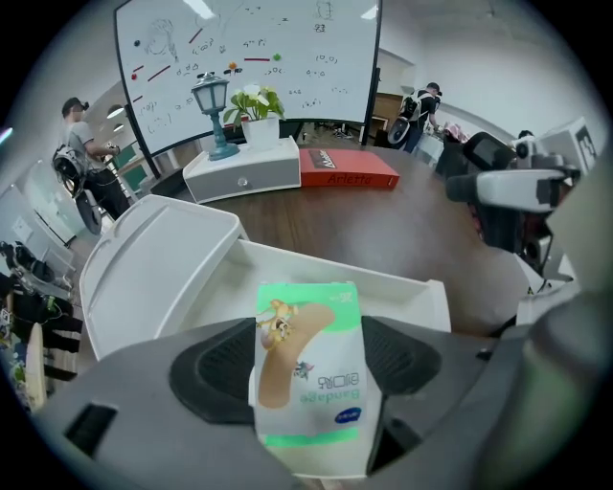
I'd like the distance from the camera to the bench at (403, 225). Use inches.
9.8in
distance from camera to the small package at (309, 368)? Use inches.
2.9in
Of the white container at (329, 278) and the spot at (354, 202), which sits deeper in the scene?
The spot at (354, 202)
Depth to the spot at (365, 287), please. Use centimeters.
13.8cm
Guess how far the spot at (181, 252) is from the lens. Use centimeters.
11.6cm
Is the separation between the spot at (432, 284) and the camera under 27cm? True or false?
True
